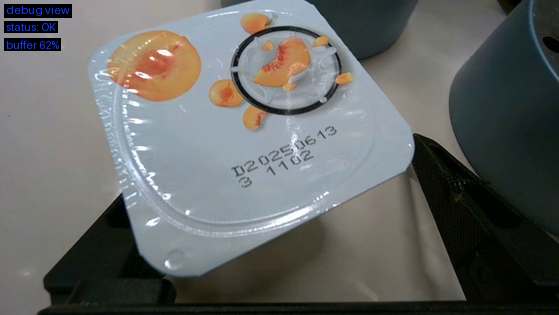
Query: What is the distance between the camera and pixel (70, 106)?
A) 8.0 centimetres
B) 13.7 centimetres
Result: B
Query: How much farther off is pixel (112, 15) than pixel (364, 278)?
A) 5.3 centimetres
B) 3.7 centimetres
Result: A
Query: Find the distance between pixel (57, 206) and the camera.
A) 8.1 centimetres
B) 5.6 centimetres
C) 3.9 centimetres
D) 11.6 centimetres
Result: D
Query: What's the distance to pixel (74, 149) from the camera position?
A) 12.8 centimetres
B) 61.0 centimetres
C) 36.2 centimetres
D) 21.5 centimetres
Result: A
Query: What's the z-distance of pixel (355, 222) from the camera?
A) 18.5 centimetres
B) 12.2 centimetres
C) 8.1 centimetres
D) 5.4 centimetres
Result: B
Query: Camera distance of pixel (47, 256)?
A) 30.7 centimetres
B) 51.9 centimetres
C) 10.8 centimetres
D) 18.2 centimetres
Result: C
